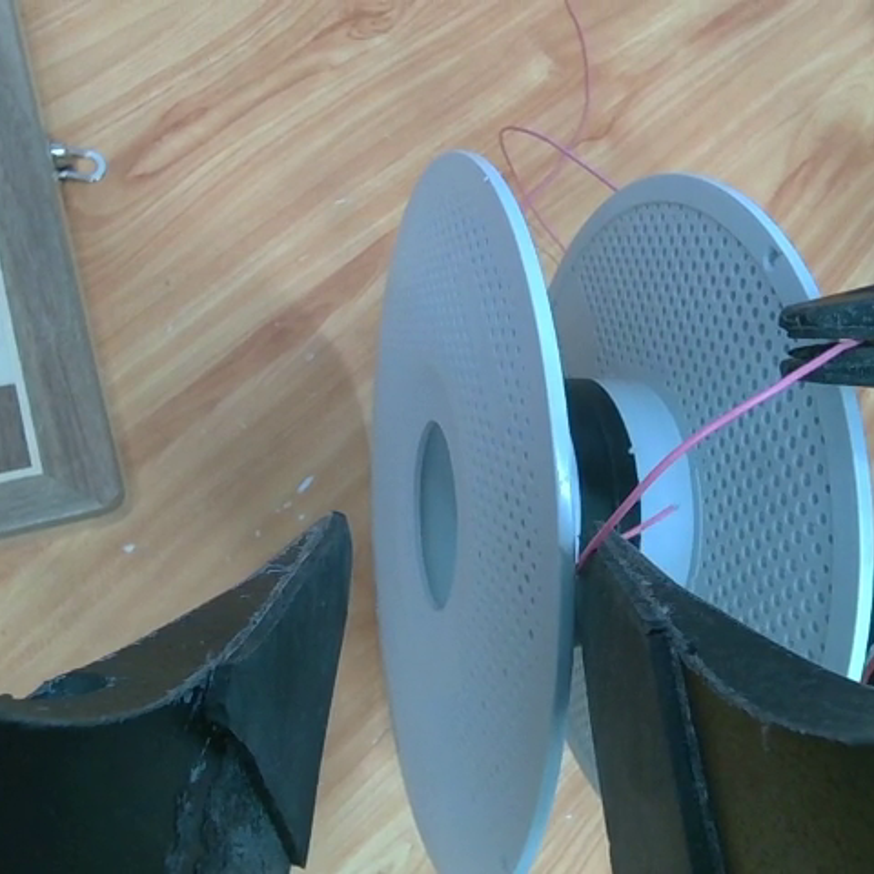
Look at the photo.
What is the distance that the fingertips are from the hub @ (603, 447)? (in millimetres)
68
